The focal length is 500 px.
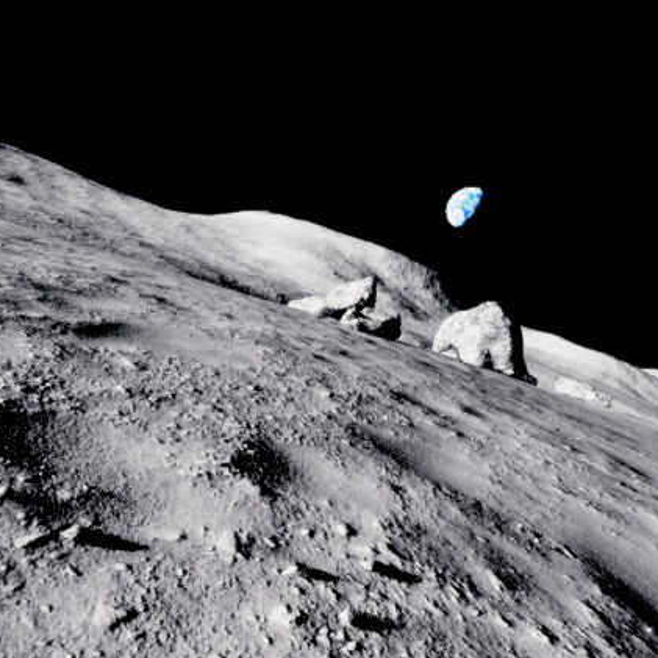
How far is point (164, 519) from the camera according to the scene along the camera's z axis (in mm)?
1754

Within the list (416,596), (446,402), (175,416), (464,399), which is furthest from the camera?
(464,399)

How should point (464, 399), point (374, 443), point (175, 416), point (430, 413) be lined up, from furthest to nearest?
point (464, 399)
point (430, 413)
point (374, 443)
point (175, 416)

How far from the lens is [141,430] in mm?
2442

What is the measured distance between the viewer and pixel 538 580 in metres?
2.12

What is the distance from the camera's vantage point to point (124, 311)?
549 cm

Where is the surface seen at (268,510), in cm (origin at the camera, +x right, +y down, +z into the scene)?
(-24, 75, 203)

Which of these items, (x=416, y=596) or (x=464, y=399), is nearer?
(x=416, y=596)

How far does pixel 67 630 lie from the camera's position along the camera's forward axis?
1.20 meters

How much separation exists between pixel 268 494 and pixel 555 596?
132 cm

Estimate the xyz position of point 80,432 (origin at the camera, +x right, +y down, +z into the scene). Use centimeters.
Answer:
(-105, 45, 223)

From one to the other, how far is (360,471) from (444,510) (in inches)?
20.2

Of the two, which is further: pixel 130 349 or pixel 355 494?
pixel 130 349

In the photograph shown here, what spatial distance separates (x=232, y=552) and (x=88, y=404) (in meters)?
1.28

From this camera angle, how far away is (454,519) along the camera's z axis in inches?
99.3

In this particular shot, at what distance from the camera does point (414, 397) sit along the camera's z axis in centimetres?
579

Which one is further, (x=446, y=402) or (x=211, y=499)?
(x=446, y=402)

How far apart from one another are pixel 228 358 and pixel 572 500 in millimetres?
3098

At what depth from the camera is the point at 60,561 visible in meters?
1.42

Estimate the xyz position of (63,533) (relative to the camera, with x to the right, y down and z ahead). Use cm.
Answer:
(-75, 59, 148)

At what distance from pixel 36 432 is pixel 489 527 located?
7.14ft

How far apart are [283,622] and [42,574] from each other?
647 millimetres

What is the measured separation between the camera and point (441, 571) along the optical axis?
195 cm
